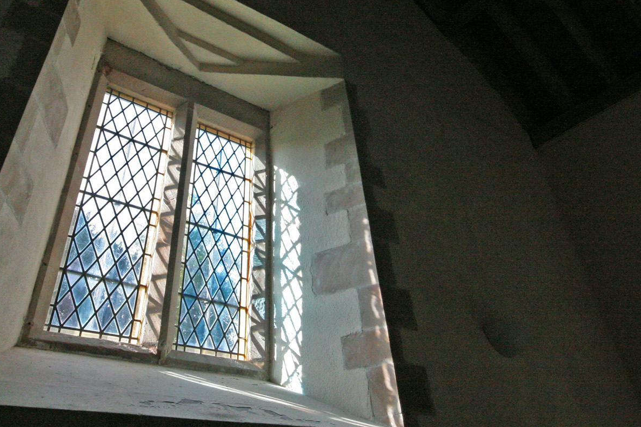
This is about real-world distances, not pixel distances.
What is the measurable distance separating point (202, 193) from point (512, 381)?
153cm

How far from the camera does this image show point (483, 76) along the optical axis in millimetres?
4085

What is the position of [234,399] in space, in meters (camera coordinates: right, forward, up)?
(-0.27, 1.76, -0.57)

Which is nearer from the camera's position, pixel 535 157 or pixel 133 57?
pixel 133 57

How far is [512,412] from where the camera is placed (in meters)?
2.23

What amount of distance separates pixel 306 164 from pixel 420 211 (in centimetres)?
57

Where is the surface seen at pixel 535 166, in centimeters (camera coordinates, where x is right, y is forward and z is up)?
(148, 388, 34)

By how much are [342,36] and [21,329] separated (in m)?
2.07

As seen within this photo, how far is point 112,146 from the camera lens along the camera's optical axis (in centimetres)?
231

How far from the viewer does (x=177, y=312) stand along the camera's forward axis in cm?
213

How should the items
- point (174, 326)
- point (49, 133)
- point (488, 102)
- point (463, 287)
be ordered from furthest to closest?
point (488, 102) > point (463, 287) > point (174, 326) > point (49, 133)

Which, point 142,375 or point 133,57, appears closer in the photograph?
point 142,375

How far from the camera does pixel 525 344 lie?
251 cm

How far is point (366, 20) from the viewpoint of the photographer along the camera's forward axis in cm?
321

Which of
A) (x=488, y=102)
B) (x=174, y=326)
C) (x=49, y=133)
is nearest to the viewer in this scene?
(x=49, y=133)

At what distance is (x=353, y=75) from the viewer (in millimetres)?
2756

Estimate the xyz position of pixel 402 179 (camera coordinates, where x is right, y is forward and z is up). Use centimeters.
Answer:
(38, 256, 17)

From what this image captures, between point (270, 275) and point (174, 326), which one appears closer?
point (174, 326)

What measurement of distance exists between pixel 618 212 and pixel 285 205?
2.20 metres

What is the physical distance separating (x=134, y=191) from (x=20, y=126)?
88 centimetres

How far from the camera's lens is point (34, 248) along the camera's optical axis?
177cm

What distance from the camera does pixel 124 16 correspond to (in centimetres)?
226

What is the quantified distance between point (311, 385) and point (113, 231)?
974mm
